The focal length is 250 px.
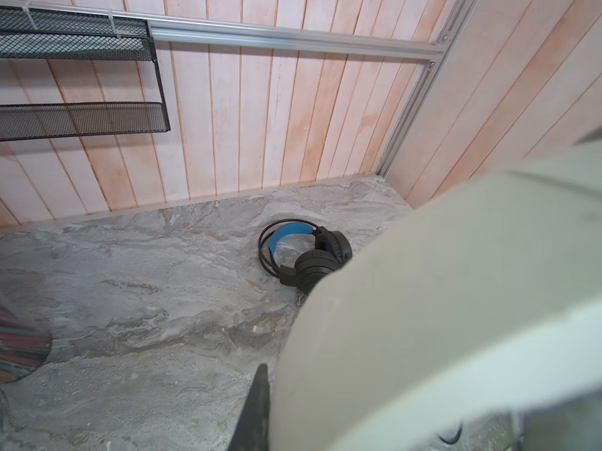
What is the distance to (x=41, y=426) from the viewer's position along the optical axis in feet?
1.094

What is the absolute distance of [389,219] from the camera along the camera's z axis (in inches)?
32.15

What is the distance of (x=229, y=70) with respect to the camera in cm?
56.1

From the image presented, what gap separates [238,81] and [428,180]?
0.657 m

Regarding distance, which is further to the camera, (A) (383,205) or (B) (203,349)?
(A) (383,205)

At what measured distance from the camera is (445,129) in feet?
2.625

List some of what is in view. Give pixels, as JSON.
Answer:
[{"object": "black headphones", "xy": [313, 265]}]

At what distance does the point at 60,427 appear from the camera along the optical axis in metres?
0.337

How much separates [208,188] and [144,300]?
34.4cm

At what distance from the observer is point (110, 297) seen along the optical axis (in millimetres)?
472

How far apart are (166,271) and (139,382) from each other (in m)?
0.208

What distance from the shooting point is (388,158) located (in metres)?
0.971

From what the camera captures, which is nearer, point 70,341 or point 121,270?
point 70,341

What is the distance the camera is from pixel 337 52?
24.20 inches

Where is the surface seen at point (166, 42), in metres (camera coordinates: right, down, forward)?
(-0.262, -0.332, 0.479)

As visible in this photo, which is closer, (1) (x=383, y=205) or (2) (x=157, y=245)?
(2) (x=157, y=245)

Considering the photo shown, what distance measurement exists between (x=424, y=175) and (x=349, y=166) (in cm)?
24.6

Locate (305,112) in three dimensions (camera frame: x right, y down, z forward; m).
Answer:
(0.010, -0.295, 0.718)
